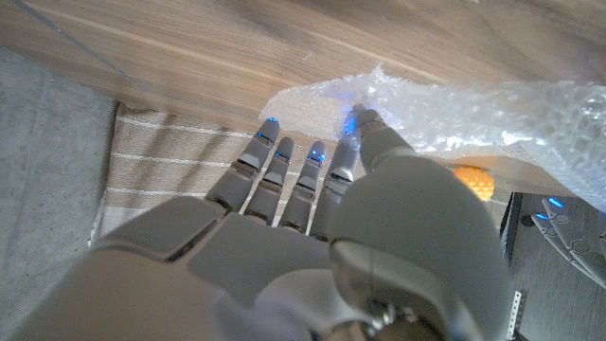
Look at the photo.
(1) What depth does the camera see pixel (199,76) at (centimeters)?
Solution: Its depth is about 33.1 cm.
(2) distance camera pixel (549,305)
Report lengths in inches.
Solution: It's about 60.3 in away.
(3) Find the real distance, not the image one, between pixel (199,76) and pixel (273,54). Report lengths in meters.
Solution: They're about 0.172 m apart.
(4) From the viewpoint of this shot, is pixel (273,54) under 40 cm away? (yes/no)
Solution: yes
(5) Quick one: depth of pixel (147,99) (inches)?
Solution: The camera is 22.7 in from pixel (147,99).
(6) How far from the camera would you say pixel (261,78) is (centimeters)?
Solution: The camera is 28.9 cm from pixel (261,78).
